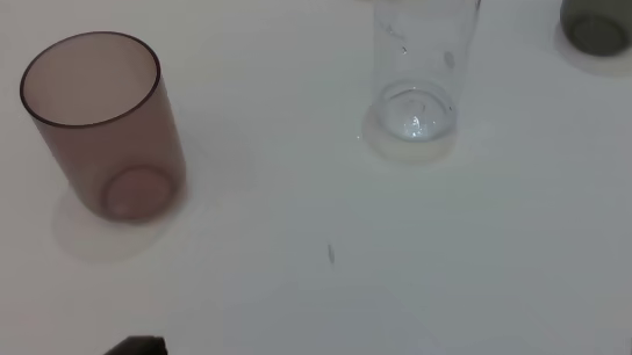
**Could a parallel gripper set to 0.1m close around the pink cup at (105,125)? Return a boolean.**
true

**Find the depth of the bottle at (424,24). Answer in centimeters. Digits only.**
40.1

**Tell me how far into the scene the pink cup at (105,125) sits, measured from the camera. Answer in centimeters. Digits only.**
34.7

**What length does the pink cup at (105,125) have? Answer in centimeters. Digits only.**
11.2

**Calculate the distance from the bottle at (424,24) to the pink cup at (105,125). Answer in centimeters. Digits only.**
18.0

